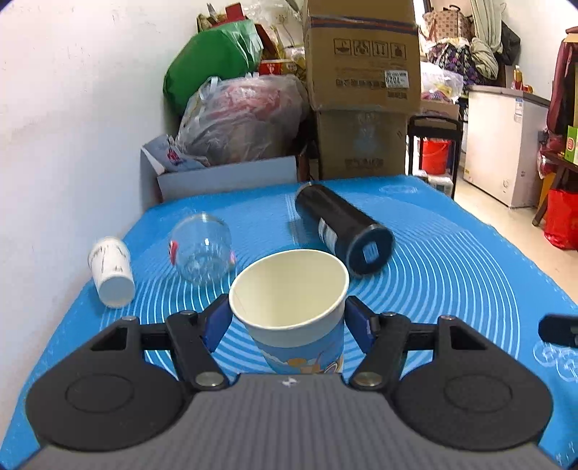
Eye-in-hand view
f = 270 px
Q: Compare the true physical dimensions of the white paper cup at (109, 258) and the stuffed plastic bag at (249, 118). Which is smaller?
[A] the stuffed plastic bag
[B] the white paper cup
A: B
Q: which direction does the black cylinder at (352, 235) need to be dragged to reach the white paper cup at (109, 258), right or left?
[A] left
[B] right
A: A
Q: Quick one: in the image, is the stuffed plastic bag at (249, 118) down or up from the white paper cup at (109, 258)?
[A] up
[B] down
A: A
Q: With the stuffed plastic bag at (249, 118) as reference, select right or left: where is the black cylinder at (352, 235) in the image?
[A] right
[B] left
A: A
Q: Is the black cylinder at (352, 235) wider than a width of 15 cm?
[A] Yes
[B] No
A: B
